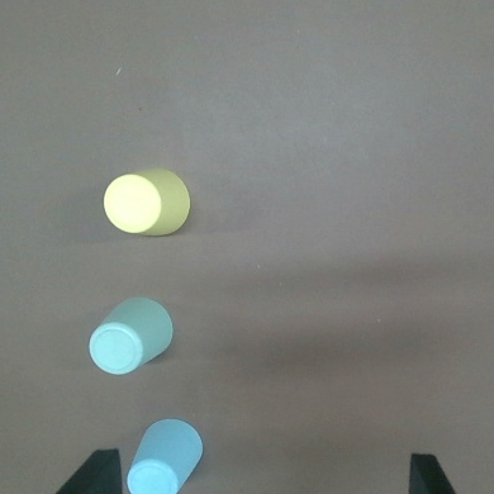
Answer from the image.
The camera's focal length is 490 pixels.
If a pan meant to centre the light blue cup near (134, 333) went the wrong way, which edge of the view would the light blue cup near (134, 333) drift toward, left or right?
left
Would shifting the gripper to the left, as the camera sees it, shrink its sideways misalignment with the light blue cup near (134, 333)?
yes
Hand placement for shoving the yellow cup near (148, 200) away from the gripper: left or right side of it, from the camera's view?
right
